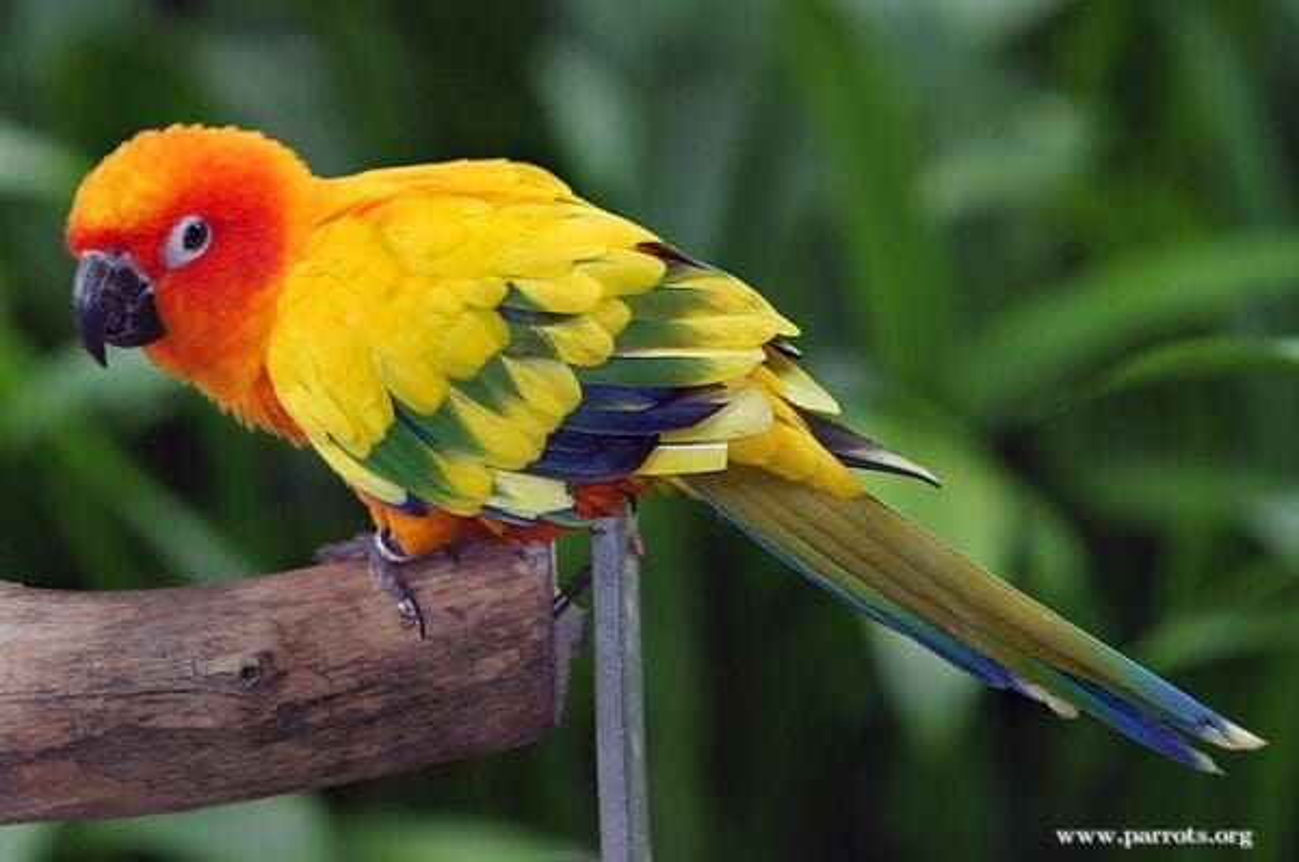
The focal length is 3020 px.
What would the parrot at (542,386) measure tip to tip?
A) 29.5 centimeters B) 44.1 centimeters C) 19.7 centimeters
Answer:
A
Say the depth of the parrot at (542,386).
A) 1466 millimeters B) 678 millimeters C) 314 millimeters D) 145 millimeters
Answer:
B
